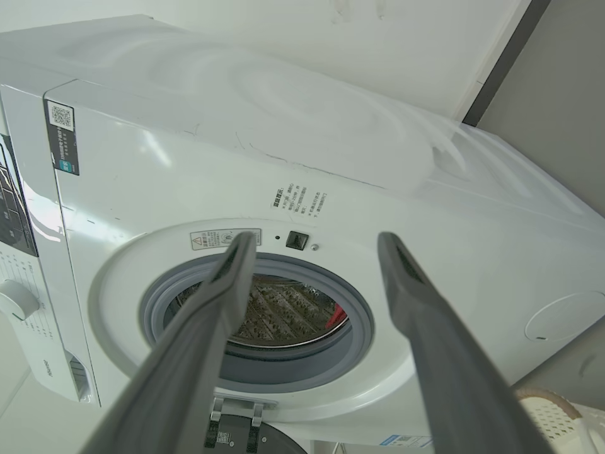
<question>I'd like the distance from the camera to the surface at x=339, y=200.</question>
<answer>Estimated at 30.2 cm.</answer>
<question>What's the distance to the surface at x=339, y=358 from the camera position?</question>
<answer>52.7 cm.</answer>
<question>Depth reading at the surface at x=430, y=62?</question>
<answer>75.9 cm, roughly.</answer>
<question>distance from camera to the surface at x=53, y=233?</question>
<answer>About 34.0 cm from the camera.</answer>
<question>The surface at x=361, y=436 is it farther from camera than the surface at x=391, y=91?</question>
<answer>no</answer>
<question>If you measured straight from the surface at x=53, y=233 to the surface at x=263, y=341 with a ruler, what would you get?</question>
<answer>~44.6 cm</answer>
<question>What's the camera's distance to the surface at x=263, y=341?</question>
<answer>The camera is 66.6 cm from the surface at x=263, y=341.</answer>
